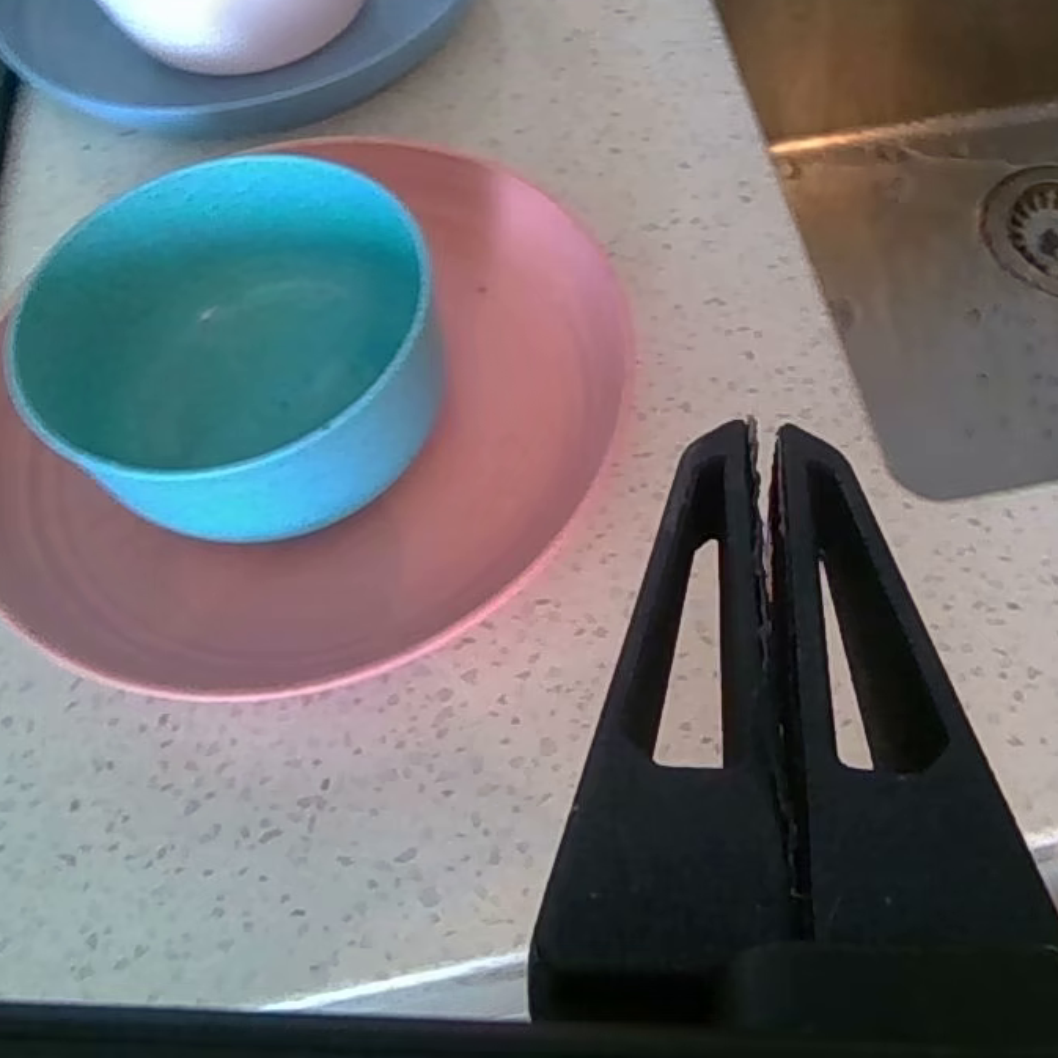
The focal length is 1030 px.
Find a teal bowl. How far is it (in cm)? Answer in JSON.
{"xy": [227, 376], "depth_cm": 32.5}
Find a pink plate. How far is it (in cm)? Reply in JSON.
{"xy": [191, 620], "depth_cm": 29.3}
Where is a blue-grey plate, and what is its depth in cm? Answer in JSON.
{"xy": [65, 49], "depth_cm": 39.4}
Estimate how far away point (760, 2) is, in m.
0.609
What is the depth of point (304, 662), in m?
0.280
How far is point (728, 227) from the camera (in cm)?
37.1
